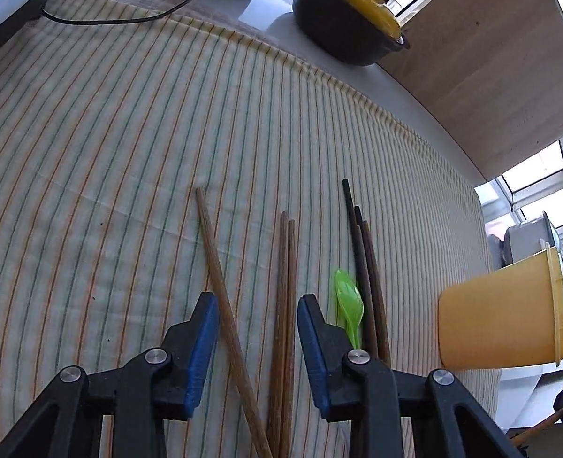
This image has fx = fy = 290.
Prompt: How far is the spot at pixel column 297, row 386 from where the picture was taken (cm)? Just the number.
Response: 15.2

Prompt: How far is the spot at pixel column 394, row 170 from where the picture was taken (cm)? Just the number.
Response: 29.7

Prompt: How far is the spot at pixel column 355, row 221 from where the picture was taken (cm)? Just the number.
Response: 22.1

Prompt: How far is the spot at pixel column 49, row 339 from where the picture was taken (cm)? Just the number.
Response: 8.8

Prompt: How far is the spot at pixel column 254, row 303 from where the picture was taken (cm)? Just the number.
Response: 15.4

Prompt: How far is the spot at pixel column 293, row 210 from where the picture was taken (cm)? Just the number.
Response: 19.2

